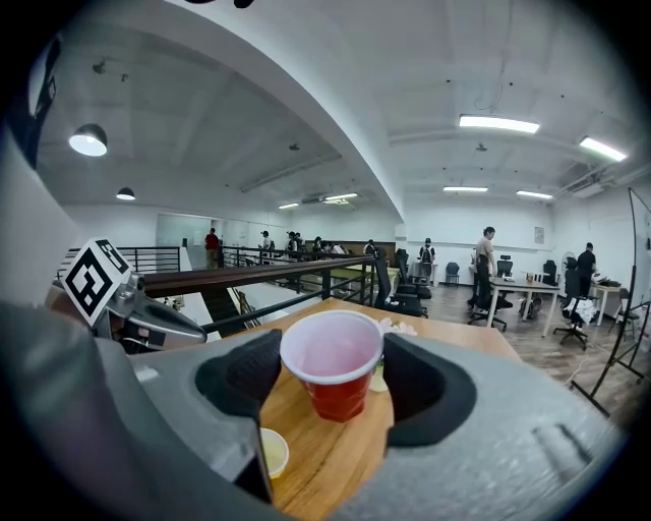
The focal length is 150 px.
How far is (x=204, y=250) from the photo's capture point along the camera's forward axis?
4600mm

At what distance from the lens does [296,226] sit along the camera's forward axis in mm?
6032

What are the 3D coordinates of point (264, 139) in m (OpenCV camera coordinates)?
(-1.440, -2.615, 2.805)

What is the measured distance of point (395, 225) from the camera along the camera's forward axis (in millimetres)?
5348

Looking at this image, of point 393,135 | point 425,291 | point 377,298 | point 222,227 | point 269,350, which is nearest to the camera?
point 269,350

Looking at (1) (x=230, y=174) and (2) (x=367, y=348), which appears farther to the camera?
(1) (x=230, y=174)

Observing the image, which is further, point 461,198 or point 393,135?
point 461,198

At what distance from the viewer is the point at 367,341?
0.102m

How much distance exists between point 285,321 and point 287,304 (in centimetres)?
22.3

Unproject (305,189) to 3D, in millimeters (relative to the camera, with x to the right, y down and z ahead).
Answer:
(-899, -2543, 5520)

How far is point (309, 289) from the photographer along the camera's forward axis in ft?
11.655

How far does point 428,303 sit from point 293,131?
15.631 feet

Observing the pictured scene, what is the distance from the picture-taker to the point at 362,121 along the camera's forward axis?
1.652 metres

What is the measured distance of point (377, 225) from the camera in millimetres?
5645

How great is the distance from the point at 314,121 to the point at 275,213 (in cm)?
525.4

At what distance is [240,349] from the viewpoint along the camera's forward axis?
0.202 ft

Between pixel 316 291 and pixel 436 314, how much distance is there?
2687 mm
